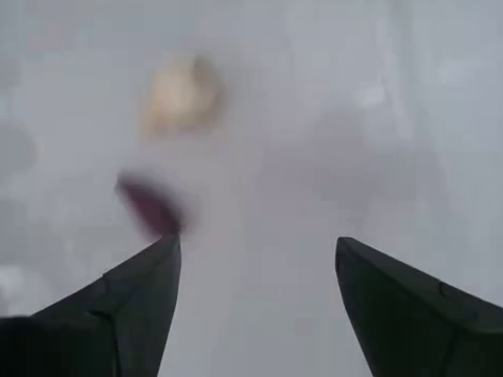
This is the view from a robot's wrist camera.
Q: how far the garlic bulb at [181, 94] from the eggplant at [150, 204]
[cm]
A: 7.8
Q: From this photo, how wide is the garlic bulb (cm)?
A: 5.4
